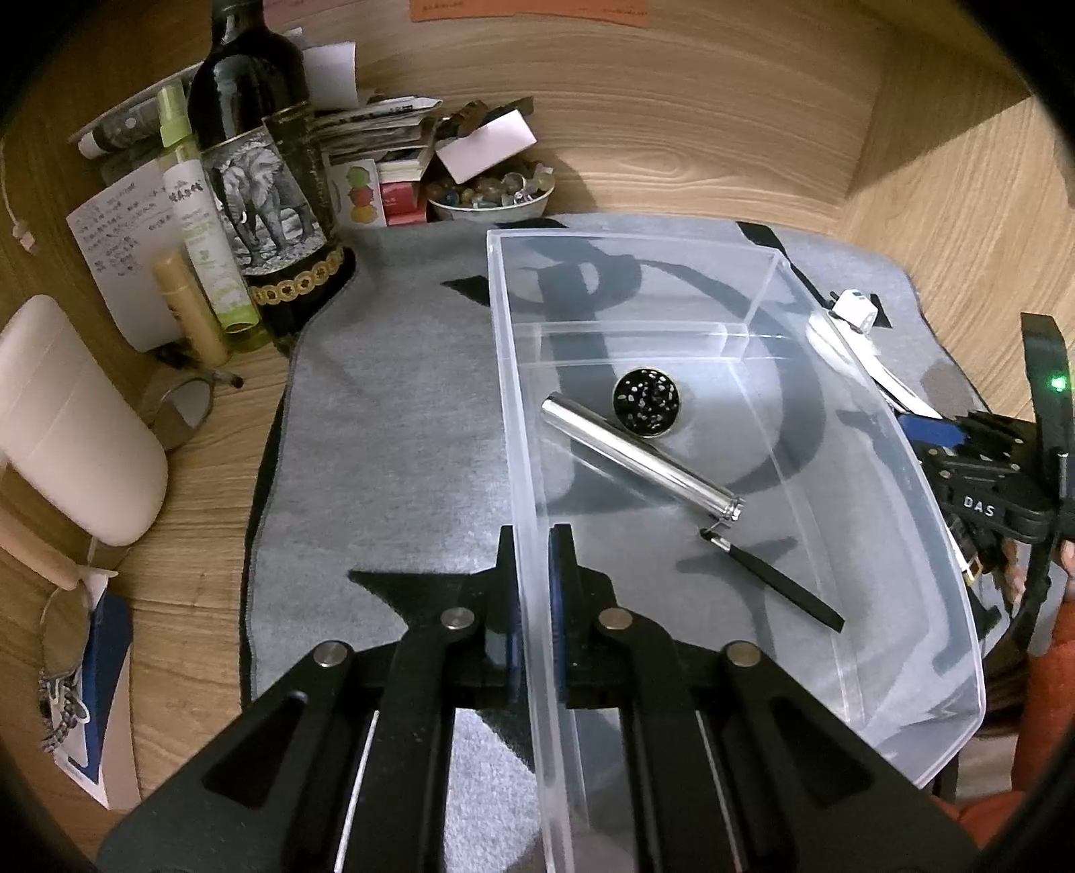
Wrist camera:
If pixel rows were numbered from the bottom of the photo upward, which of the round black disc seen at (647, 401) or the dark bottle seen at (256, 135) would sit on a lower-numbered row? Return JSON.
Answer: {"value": "the round black disc"}
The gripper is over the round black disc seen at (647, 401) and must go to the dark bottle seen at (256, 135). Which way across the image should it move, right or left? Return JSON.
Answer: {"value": "left"}
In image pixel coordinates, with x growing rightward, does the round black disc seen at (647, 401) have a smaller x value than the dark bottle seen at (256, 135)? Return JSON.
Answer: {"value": "no"}
